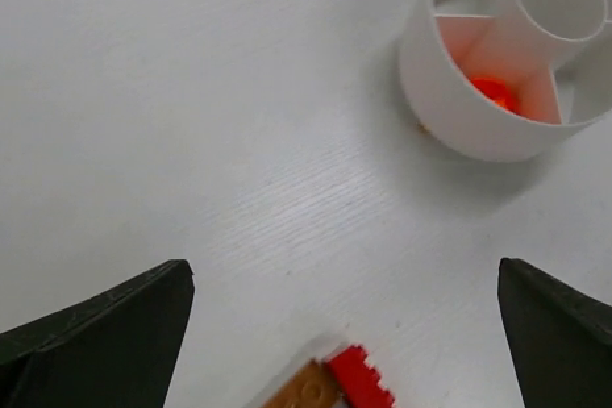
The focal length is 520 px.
Relative to my fingers, the white divided bowl at (520, 8) is on my right.
Along the tool axis, the white divided bowl at (520, 8) sits beyond the tool tip by 19.6 centimeters.
